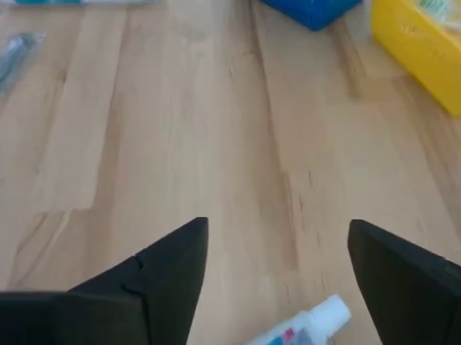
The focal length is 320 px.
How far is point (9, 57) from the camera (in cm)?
29.6
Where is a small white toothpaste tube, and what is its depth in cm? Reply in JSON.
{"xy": [303, 333], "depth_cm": 16.5}
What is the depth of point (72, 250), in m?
0.21
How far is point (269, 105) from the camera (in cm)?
27.3
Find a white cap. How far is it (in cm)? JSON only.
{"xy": [330, 314], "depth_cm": 17.1}
